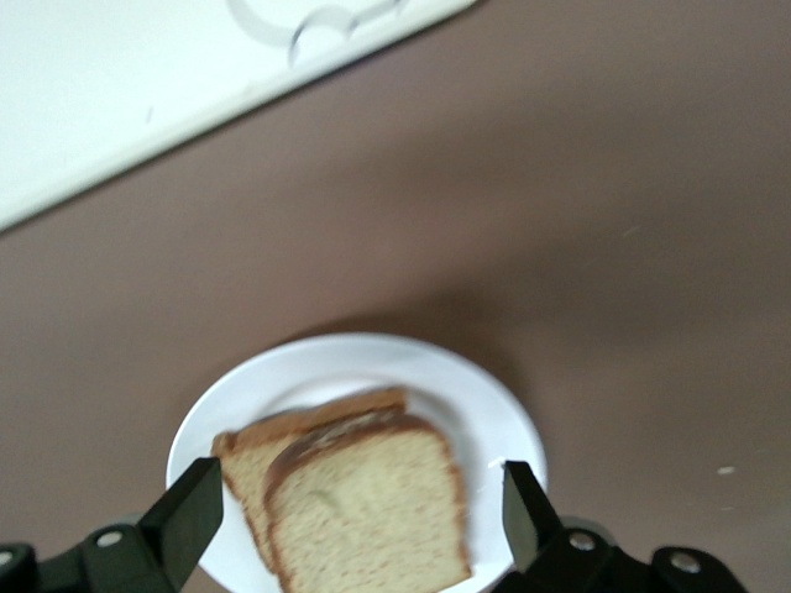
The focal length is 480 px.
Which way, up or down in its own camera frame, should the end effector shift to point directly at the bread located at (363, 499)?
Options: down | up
down

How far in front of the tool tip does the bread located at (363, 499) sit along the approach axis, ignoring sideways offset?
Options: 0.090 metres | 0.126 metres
0.090 metres

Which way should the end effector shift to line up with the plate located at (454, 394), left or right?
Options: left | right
right

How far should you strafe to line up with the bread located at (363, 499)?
left by 0.007 metres

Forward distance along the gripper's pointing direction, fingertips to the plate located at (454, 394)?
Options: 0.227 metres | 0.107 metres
0.107 metres

